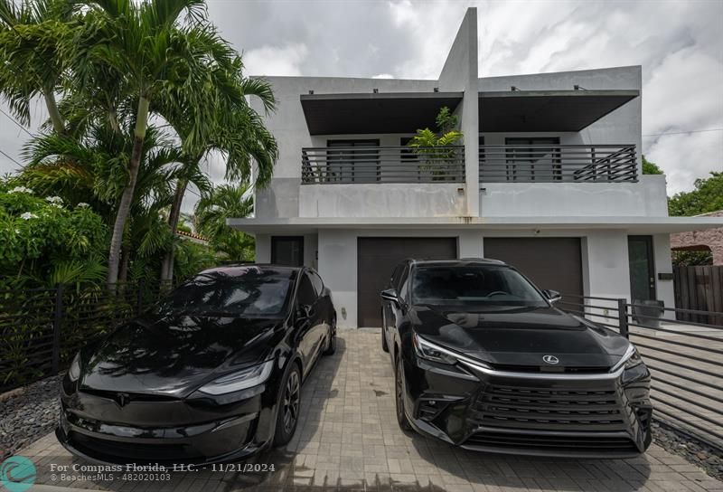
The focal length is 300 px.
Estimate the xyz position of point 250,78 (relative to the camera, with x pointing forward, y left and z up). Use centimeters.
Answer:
(722, 266, 403)

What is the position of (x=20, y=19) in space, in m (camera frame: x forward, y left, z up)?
(4.88, 5.54, 3.67)

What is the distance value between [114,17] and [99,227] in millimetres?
3250

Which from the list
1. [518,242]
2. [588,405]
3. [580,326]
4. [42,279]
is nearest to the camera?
[588,405]

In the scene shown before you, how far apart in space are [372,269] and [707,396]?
6.05 m

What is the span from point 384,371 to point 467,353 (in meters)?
2.75

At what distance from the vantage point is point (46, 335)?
13.9 ft

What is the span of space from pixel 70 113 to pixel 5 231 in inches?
141

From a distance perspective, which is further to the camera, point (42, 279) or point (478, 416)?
point (42, 279)

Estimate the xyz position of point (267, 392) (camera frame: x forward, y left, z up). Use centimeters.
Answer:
(243, 76, -119)

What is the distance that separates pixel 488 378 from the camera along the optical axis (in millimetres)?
2293

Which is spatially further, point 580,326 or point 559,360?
point 580,326

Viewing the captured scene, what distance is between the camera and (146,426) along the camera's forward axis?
2.14 meters

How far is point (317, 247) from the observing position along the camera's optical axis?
28.1 feet

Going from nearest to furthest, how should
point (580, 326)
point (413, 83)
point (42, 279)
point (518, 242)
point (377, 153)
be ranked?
1. point (580, 326)
2. point (42, 279)
3. point (518, 242)
4. point (377, 153)
5. point (413, 83)

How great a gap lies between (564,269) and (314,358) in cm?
731

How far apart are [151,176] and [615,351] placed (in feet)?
25.0

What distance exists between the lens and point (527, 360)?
7.60 ft

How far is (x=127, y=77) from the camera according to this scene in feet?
16.2

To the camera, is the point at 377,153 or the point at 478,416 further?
the point at 377,153

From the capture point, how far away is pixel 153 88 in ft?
16.3

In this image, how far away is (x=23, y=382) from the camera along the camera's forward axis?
390cm

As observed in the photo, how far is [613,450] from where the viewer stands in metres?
2.21
